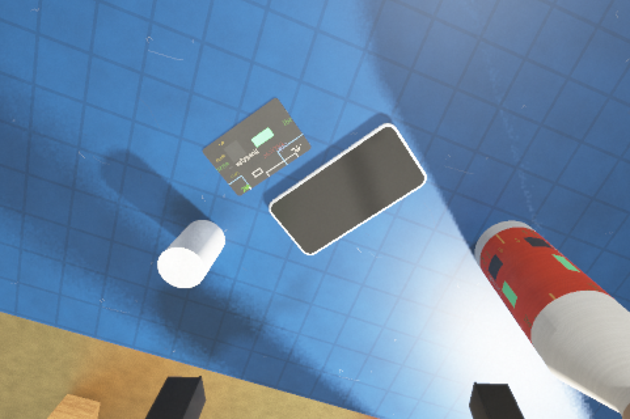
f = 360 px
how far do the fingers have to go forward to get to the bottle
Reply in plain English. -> The fingertips would draw level with the bottle after a forward move of 88 millimetres.
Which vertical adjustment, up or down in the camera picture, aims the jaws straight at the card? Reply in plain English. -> In image space, the end effector points at the card after moving up.
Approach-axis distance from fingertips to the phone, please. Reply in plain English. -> Depth-wise, along the approach, the phone lies in front of the fingers by 229 millimetres.
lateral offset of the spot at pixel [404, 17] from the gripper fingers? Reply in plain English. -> The sideways correction needed to align the end effector with the spot at pixel [404, 17] is 50 millimetres right.
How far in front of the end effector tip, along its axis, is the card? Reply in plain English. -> Measured along the approach axis, the fingertips are short of the card by 237 millimetres.
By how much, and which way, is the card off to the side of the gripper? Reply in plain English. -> Lining my fingers up with the card takes a sideways move of 77 millimetres left.
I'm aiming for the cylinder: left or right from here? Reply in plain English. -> Measured against the claw, the cylinder lies left.
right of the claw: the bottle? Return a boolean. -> true
